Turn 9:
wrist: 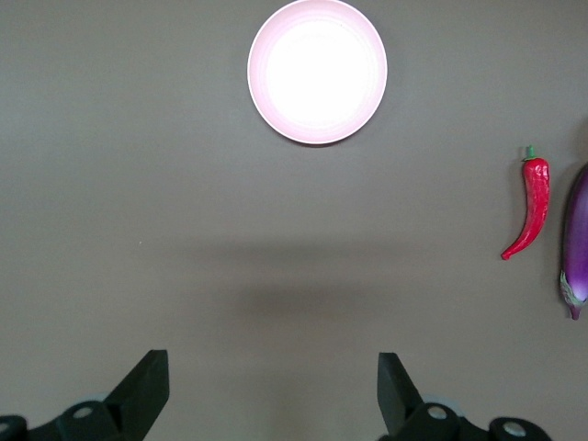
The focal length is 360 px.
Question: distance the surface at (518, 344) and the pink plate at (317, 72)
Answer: approx 541 millimetres

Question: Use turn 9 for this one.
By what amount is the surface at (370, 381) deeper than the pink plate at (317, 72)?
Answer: Close to 80 millimetres.

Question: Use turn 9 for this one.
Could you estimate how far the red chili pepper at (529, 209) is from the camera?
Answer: Depth: 542 millimetres.

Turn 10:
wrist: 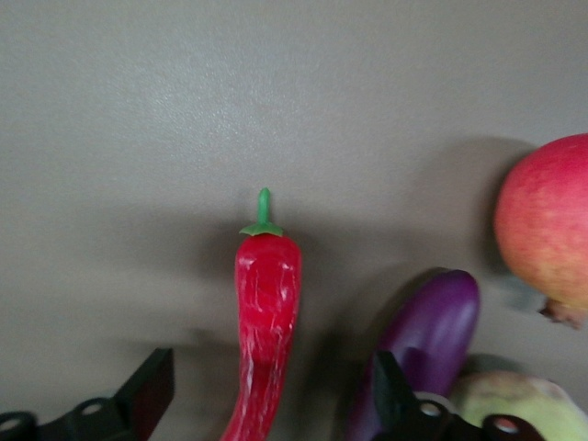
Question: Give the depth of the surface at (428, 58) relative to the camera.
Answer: Estimated at 177 millimetres.

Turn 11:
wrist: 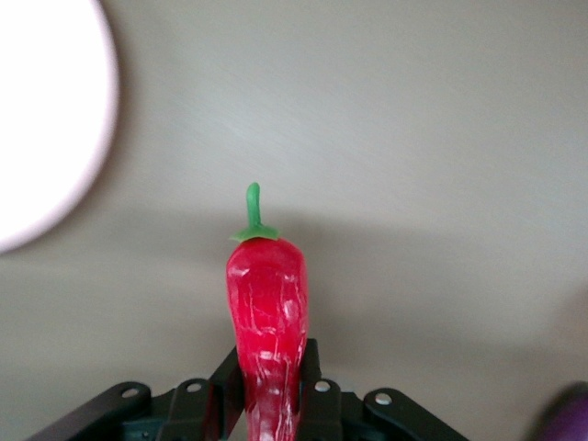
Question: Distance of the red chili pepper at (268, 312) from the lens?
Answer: Looks like 125 millimetres.

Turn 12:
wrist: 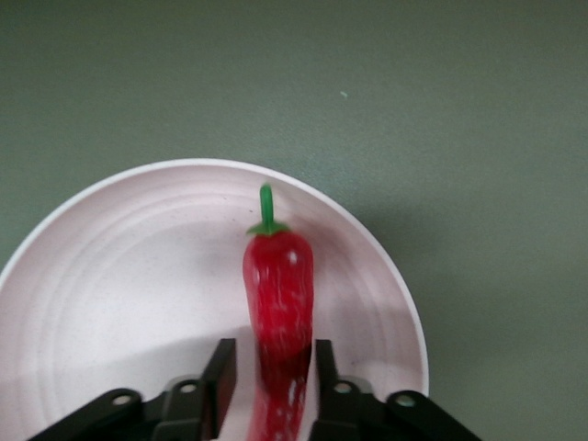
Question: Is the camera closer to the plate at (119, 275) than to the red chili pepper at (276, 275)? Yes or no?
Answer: no

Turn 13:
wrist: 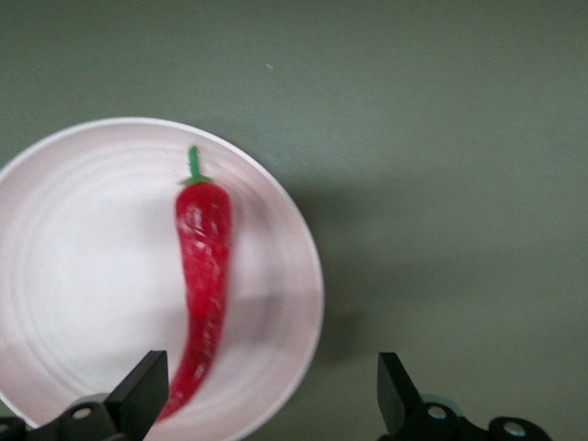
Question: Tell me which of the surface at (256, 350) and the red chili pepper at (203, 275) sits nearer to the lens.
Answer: It looks like the red chili pepper at (203, 275) is nearer.

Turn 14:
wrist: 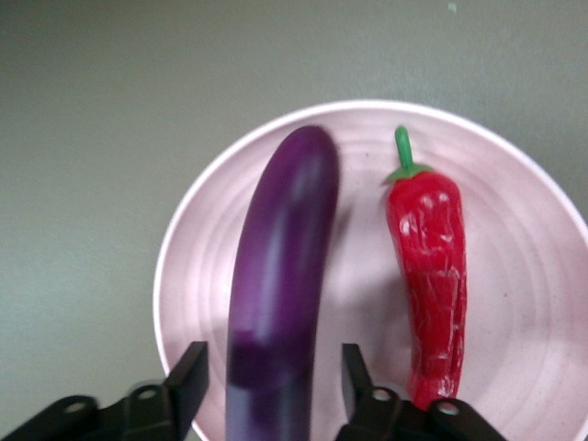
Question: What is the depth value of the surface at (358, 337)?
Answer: Approximately 179 millimetres.

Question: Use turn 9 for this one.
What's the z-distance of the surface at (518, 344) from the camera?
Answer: Estimated at 582 millimetres.

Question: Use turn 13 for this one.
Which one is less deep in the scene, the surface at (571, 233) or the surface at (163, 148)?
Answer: the surface at (163, 148)

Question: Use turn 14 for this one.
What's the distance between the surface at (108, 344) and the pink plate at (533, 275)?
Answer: 232 millimetres or so.

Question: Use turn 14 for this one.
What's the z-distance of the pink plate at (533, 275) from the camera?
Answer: Somewhere near 154 millimetres.

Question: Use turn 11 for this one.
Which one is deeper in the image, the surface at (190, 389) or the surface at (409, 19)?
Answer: It's the surface at (409, 19).

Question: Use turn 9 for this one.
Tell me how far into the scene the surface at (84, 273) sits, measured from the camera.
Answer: Roughly 582 millimetres from the viewpoint.

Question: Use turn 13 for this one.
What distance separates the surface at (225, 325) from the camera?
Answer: I'd say 224 millimetres.

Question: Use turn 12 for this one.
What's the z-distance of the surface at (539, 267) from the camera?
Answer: Approximately 182 millimetres.

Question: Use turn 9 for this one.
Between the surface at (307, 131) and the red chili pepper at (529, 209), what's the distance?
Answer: 359 millimetres or so.

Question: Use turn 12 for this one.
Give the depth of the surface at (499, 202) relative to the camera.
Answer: I'd say 181 millimetres.

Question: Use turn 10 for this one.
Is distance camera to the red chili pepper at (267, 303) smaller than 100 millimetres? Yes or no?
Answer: no

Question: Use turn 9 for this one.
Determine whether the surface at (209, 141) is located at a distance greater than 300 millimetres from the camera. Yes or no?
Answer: yes

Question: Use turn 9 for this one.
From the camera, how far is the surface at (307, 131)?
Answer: 527 millimetres, roughly.

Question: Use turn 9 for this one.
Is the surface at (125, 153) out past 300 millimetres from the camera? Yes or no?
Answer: yes

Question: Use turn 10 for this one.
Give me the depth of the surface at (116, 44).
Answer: 163 millimetres from the camera.

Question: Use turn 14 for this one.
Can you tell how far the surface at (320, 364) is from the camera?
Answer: About 185 millimetres.

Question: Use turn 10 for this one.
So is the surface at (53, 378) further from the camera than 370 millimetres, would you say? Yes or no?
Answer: no

